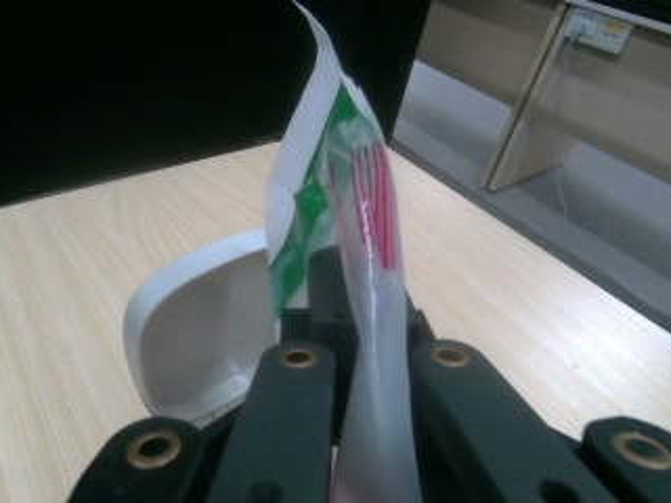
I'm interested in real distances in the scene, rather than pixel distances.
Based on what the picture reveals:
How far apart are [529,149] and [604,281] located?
21.93 inches

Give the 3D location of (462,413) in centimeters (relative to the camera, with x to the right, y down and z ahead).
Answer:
(1.7, 2.2, 6.3)

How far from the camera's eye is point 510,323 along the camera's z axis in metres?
0.400

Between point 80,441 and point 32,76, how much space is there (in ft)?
1.504

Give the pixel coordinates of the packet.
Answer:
(353,177)

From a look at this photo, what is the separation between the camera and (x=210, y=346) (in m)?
0.168

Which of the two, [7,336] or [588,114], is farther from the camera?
[588,114]

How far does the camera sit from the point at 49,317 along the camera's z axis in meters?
0.325

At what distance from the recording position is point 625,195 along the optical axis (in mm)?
1981

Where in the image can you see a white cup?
(185, 338)

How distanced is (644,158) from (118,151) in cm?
147.6

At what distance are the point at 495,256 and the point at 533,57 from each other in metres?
1.311

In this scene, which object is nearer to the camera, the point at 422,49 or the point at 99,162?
the point at 99,162

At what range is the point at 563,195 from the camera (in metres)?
1.896

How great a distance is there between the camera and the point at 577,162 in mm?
2132

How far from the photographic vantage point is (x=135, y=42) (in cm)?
57.1

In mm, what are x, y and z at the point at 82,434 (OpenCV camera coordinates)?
(-155, 113, 268)

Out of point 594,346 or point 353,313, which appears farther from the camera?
point 594,346

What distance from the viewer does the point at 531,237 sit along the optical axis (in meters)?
1.656
